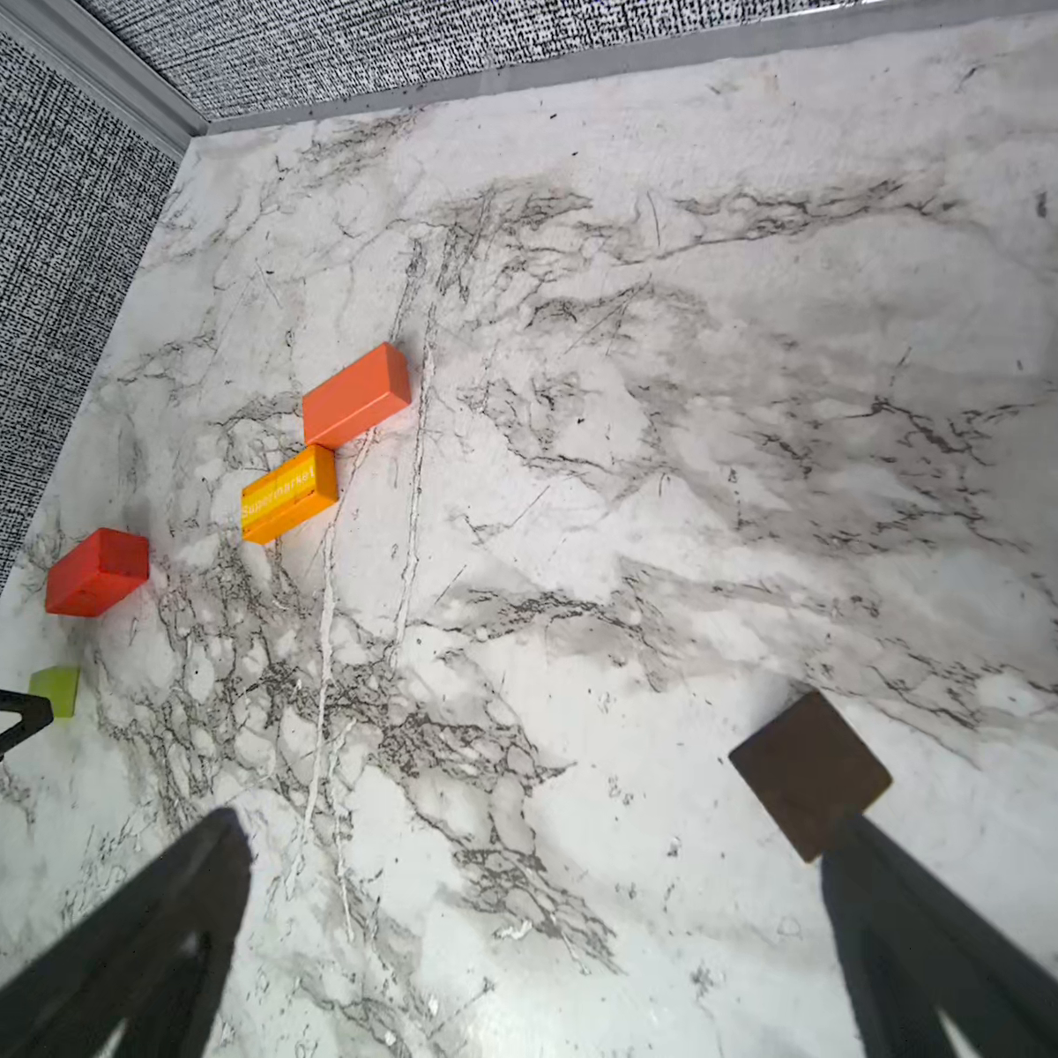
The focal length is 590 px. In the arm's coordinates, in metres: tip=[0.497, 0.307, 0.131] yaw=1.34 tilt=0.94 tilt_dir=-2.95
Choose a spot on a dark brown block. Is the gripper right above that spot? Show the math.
Dark brown block: at (811, 769)
Going straight down, the gripper lands at: (705, 794)
Gap right in the image: about 0.034 m
Gap up in the image: about 0.007 m
Image right, in the arm's axes = (cos(yaw), sin(yaw)) = (cos(1.34), sin(1.34)) = (0.229, 0.973)
Image up, in the arm's axes = (-sin(yaw), cos(yaw)) = (-0.973, 0.229)
Move = gap right * image right + gap up * image up = 0.034 * (0.229, 0.973) + 0.007 * (-0.973, 0.229) = (0.001, 0.035) m
New position = tip + move = (0.497, 0.307) + (0.001, 0.035) = (0.498, 0.342) m
Distance to move = sqrt(0.001^2 + 0.035^2) = 0.035 m
Lined up (within 0.02 m)? 0.035 >= 0.02, so no
